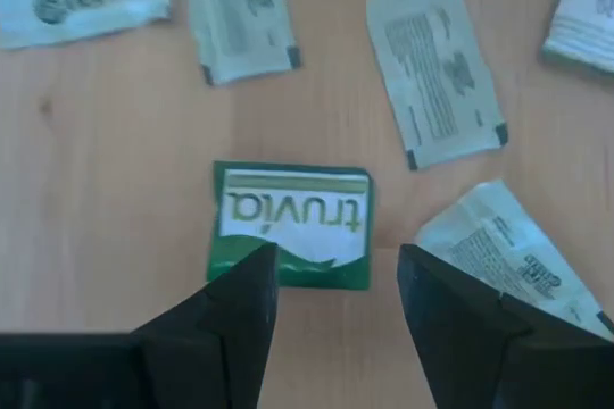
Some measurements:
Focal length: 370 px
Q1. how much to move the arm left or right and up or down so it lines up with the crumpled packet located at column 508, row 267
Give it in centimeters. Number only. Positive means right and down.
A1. 5.5, 0.5

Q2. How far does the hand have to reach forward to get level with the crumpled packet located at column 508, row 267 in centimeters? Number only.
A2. 0.7

